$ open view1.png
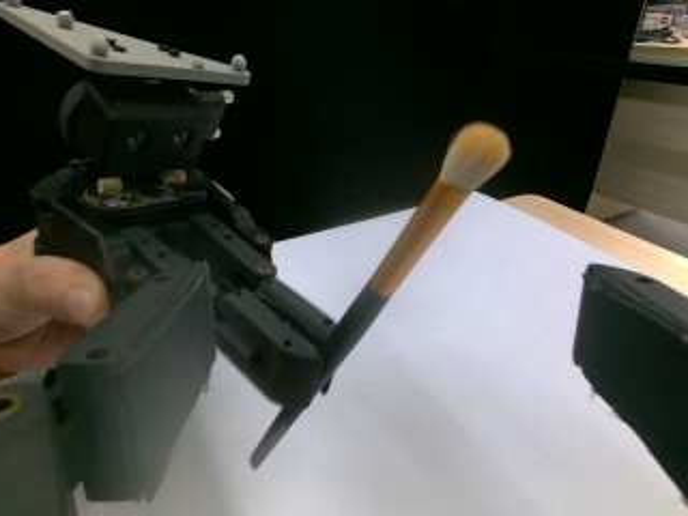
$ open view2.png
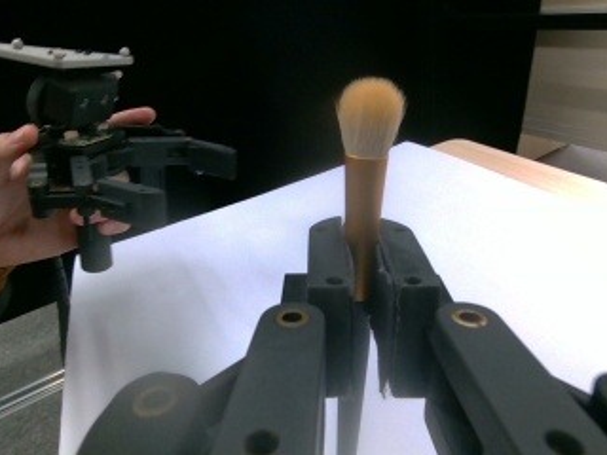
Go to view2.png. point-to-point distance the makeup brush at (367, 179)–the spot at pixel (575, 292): 0.31 m
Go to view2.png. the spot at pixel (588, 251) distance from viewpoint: 0.35 m
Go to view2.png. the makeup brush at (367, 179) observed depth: 0.09 m
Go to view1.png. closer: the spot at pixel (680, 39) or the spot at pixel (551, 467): the spot at pixel (551, 467)
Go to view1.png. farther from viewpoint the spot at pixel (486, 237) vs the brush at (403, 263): the spot at pixel (486, 237)
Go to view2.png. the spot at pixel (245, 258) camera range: 0.44 m
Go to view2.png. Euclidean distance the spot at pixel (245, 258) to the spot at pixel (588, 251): 0.33 m
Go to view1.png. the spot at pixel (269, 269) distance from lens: 0.18 m
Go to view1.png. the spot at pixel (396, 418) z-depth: 0.30 m
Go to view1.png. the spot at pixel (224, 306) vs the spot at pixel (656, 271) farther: the spot at pixel (656, 271)
